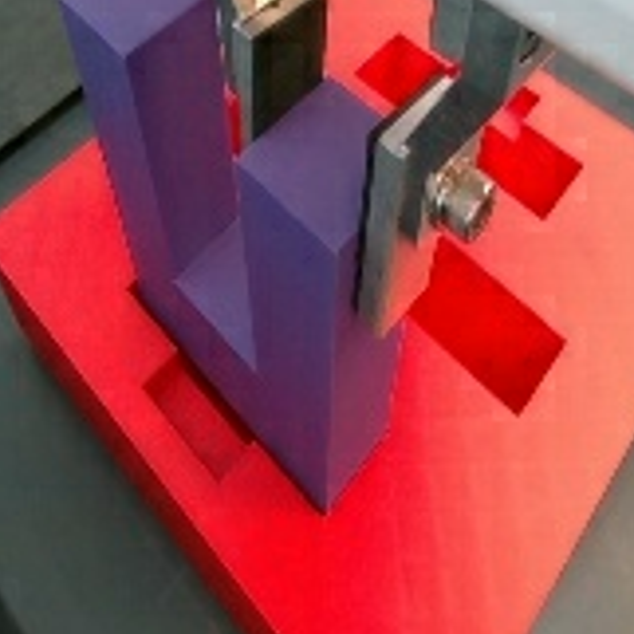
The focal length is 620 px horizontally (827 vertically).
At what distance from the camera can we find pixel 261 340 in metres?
0.173

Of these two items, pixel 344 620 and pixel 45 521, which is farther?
pixel 45 521

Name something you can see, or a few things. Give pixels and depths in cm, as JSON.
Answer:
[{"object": "board", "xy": [584, 486], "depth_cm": 20.4}]

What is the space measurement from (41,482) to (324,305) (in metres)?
0.176

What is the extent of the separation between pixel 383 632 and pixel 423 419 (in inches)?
2.28

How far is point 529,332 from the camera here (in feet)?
0.799

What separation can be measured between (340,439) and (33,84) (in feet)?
0.906

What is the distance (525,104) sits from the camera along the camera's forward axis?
305 millimetres

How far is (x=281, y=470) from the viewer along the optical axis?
205mm

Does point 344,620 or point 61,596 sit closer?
point 344,620

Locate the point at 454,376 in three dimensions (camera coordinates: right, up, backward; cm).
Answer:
(4.9, -1.6, -22.3)

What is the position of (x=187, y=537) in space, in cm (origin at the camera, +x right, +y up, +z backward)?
(-4.7, -6.0, -21.7)

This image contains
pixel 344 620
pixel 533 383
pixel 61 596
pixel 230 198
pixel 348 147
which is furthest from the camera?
pixel 533 383

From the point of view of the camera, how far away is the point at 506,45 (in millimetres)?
100

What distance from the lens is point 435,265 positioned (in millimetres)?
266

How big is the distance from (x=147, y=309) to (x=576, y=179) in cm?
18.5

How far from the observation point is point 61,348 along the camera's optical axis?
8.88 inches

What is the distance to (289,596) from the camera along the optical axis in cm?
18.5
